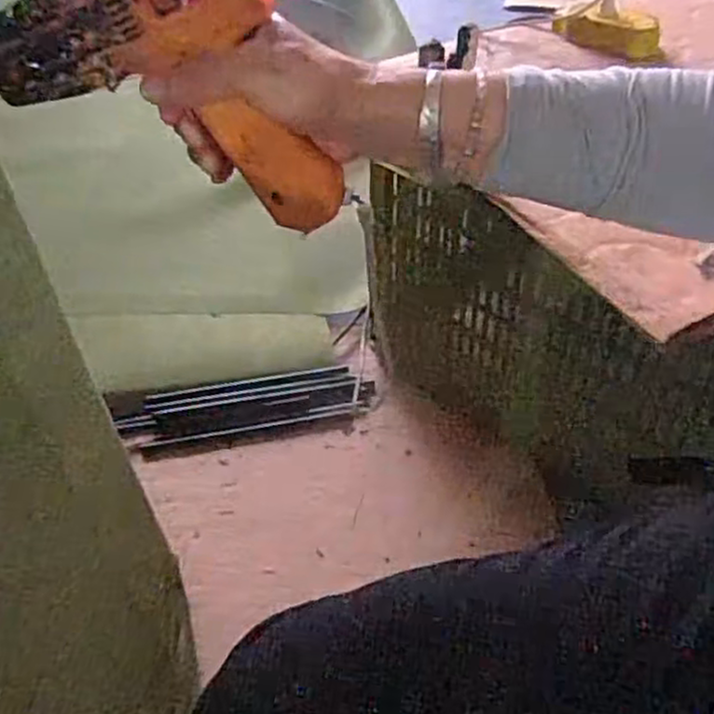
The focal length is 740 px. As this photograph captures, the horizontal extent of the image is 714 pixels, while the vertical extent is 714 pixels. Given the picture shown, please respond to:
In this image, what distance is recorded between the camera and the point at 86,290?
1052 millimetres

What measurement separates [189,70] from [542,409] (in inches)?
22.78

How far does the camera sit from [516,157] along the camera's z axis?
0.39m

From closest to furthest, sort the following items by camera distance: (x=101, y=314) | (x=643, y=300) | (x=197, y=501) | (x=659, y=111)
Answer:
(x=659, y=111) → (x=643, y=300) → (x=197, y=501) → (x=101, y=314)

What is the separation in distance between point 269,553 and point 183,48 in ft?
2.00

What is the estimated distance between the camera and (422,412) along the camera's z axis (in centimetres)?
90.1

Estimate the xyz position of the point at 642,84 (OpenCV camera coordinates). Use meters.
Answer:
(0.146, -0.139, 0.378)

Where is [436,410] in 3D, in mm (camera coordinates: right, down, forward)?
(97, 65, 896)

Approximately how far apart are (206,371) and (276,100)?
28.45 inches

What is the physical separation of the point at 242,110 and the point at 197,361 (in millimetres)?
713

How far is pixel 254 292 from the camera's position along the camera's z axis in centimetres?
107.4

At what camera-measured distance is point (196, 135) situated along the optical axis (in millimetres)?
399

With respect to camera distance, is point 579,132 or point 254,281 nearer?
point 579,132

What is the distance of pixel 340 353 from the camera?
1.07m

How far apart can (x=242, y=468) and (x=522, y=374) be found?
1.177ft

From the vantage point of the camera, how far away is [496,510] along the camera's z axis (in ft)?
2.71

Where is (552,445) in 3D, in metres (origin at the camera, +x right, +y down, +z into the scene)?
(0.213, 0.096, 0.806)

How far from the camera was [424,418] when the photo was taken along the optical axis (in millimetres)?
900

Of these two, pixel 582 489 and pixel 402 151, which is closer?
pixel 402 151

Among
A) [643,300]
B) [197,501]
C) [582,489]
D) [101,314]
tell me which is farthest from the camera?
[101,314]

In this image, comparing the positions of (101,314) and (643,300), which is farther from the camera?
(101,314)

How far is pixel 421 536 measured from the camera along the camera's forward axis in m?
0.84

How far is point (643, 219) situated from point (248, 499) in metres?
0.62
